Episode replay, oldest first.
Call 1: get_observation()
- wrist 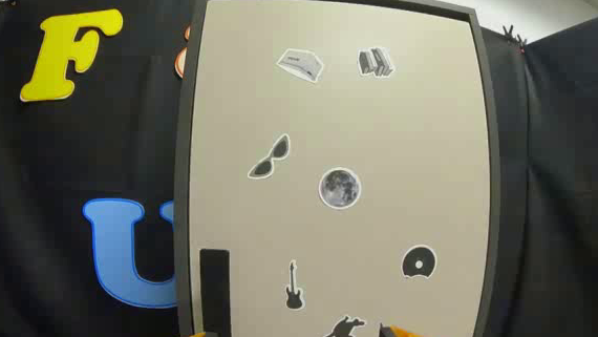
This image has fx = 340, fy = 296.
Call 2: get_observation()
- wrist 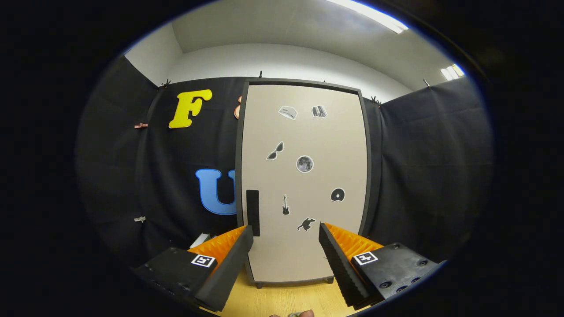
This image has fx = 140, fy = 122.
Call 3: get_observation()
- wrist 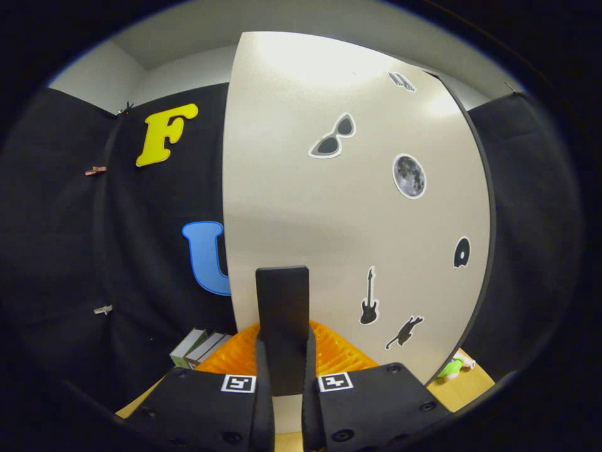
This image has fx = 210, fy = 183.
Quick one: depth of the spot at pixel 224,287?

605 millimetres

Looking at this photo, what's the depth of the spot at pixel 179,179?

630 millimetres

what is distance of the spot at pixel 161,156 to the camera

618 millimetres

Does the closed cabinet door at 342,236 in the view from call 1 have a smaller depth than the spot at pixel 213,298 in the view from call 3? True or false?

true

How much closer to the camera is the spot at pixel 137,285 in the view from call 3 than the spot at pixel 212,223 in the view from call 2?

146 millimetres

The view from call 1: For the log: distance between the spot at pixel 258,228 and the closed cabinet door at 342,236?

84 millimetres

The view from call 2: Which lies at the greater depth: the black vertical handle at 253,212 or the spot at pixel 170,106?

the spot at pixel 170,106

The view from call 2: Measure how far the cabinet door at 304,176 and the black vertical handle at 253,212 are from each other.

156 millimetres

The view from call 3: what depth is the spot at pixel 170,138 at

609 millimetres

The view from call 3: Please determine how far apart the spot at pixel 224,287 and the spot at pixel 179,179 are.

462 millimetres

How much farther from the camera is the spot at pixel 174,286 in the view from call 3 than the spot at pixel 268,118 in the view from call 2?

272 millimetres

